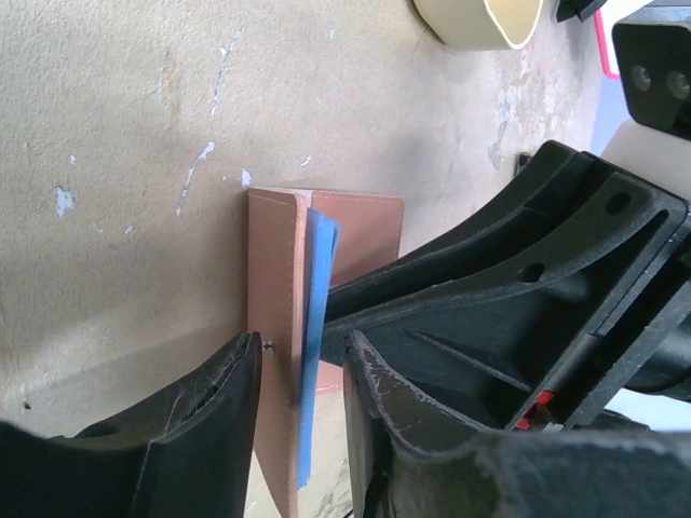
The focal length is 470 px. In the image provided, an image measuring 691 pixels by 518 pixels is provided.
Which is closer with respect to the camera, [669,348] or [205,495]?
[205,495]

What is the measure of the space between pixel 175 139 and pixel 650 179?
170mm

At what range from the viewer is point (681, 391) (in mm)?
185

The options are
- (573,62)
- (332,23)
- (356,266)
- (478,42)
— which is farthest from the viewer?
(573,62)

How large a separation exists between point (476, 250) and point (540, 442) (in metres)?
0.156

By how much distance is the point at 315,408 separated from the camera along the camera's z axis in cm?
26.2

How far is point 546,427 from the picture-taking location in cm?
17.1

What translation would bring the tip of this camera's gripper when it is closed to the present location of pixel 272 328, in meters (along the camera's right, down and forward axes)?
(-0.011, -0.002, 0.014)

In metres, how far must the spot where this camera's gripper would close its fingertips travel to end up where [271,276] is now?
0.027

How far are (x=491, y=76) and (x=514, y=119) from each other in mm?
69

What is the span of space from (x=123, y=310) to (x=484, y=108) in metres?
0.302

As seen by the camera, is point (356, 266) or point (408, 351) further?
point (356, 266)

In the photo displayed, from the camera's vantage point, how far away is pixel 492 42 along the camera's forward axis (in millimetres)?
262

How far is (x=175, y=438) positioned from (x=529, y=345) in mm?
139

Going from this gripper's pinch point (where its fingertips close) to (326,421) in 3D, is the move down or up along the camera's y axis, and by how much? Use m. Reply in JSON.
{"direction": "down", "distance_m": 0.069}

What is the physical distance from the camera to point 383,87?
250 mm

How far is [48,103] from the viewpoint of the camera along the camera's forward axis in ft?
0.414

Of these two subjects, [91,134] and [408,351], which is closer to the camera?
[91,134]

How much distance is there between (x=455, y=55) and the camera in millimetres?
305

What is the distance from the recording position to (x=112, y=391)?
0.522ft

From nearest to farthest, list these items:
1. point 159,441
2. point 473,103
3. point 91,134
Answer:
1. point 159,441
2. point 91,134
3. point 473,103

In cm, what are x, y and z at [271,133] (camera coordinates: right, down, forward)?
(-3.1, -5.3, 19.4)

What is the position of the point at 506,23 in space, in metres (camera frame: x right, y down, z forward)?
(0.099, -0.145, 0.288)

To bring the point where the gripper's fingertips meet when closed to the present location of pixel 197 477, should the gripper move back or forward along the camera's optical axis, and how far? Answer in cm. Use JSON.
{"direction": "back", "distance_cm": 7.4}

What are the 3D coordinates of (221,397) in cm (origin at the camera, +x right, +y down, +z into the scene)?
(-2.4, 2.7, 9.0)

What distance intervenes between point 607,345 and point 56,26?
0.651 ft

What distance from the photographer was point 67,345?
143mm
